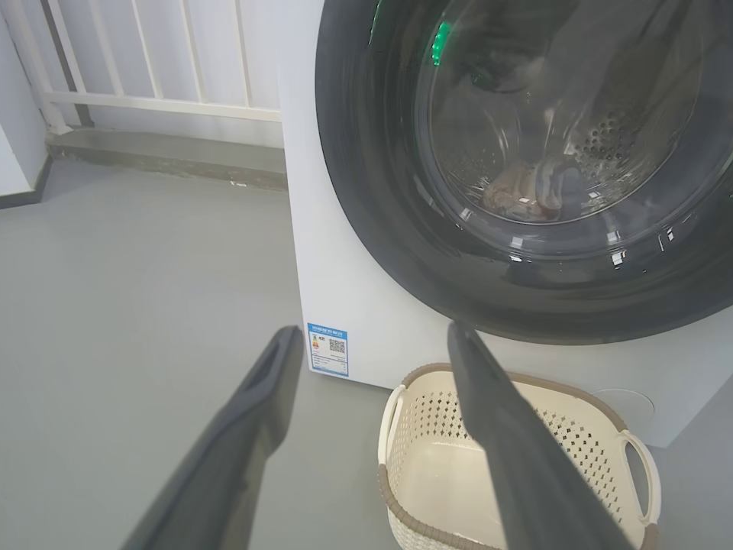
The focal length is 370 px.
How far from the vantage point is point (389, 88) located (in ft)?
1.218

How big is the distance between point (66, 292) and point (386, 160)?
2.948 ft

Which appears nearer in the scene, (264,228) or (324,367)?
(324,367)

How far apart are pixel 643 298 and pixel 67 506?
2.504 feet

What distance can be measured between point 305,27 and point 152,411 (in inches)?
23.96

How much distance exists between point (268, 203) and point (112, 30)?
862 millimetres

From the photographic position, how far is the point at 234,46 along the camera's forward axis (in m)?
1.270

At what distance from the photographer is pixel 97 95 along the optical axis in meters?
1.550

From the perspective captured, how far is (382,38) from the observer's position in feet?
1.124

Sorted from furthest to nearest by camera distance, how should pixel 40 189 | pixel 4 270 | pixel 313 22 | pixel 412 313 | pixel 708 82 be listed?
pixel 40 189 > pixel 4 270 > pixel 412 313 > pixel 313 22 > pixel 708 82

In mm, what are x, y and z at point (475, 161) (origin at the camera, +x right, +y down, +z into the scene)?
(119, -122, 401)

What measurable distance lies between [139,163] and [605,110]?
163.0 centimetres

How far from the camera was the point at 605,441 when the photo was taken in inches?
17.81

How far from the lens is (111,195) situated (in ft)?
4.533

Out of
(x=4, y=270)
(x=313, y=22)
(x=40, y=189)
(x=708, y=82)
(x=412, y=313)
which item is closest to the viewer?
(x=708, y=82)

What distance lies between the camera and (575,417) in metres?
0.490

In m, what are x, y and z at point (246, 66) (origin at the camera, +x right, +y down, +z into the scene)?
(-0.404, -0.705, 1.301)

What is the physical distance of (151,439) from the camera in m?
0.579

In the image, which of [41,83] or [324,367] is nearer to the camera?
[324,367]

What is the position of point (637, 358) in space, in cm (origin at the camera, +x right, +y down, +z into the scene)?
(35.6, 11.0, 45.9)

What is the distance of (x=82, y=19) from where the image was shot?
1397 mm

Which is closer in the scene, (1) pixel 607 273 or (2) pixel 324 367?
(1) pixel 607 273

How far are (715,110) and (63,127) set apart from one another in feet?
7.139
